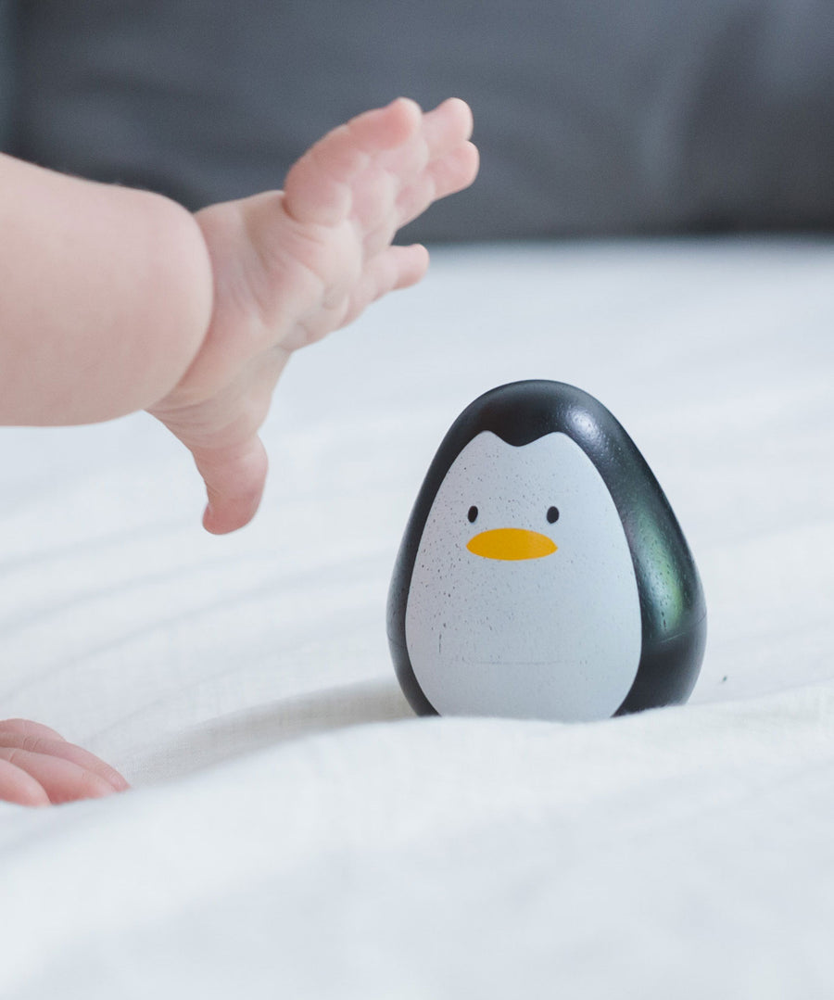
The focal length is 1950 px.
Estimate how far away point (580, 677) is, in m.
0.497
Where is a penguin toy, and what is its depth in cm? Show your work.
Pixel: (544, 569)
Endpoints: (511, 383), (568, 719)
Span in the image = sqrt((568 - 511)^2 + (719 - 383)^2) = 341 px
Physical span: about 8.8 cm
Distance = focal length * physical span / span in the image = 1950 * 8.8 / 341 = 50.3 cm
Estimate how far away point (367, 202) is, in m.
0.487
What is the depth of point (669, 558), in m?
0.508
